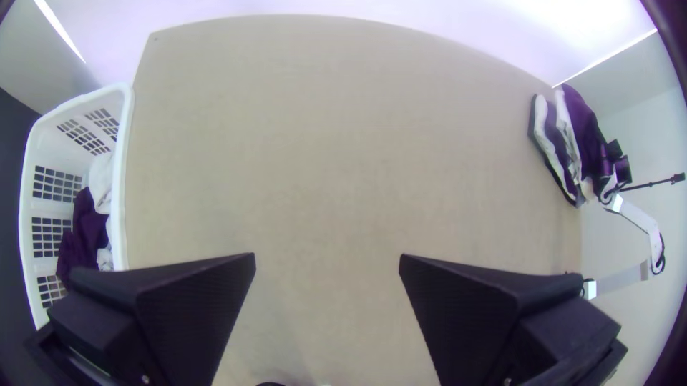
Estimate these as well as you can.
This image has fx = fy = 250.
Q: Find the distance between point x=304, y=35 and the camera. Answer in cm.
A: Its depth is about 37.6 cm.
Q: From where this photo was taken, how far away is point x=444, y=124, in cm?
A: Its depth is about 40.2 cm.
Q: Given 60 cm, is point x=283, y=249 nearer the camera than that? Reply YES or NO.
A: YES
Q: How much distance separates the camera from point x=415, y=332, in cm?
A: Roughly 34.3 cm from the viewpoint.
